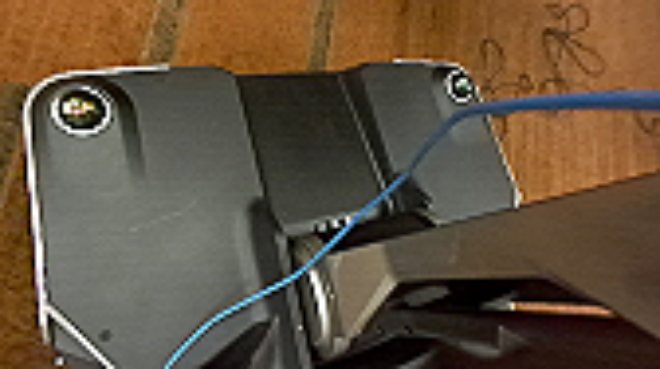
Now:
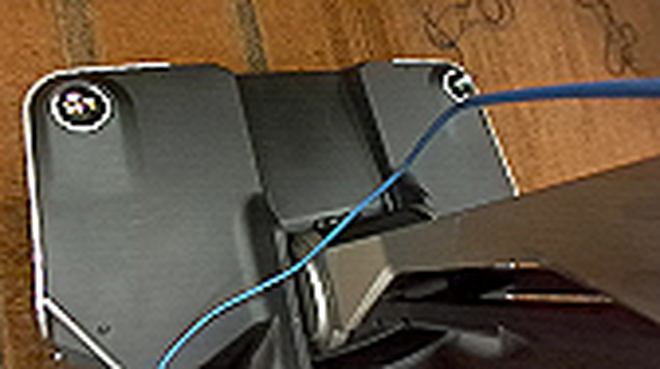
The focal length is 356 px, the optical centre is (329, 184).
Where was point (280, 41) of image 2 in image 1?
[281, 40]
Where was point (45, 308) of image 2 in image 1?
[46, 314]
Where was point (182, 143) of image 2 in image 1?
[183, 146]
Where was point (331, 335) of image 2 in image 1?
[333, 342]
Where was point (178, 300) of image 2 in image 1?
[180, 305]
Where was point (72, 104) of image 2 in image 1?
[72, 107]
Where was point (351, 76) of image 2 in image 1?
[351, 76]
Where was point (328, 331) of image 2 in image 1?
[329, 337]
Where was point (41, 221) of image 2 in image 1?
[41, 227]
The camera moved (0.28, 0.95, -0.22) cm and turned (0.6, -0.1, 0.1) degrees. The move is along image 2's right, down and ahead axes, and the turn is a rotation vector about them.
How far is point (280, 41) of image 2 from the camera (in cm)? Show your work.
In image 1: (281, 40)
Lens distortion: small
Corrected for the turn = (281, 40) rotated by (-0.6, 0.1, -0.1) degrees = (282, 44)
Parallax in y = 44 - 41 = 3 px, too small to triangulate
Depth: about 80.6 cm
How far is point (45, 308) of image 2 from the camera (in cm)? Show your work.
In image 1: (46, 314)
Lens distortion: small
Corrected for the turn = (46, 314) rotated by (-0.6, 0.1, -0.1) degrees = (46, 319)
Parallax in y = 319 - 308 = 11 px
Pixels from centre = 319 - 184 = 135 px
Depth = (focal length * move down - pixels from centre * move ahead) / parallax = (356 * 0.95 - 135 * (-0.22)) / 11 = (338.2 - (-29.7)) / 11 = 367.9 / 11 = 33.4 cm
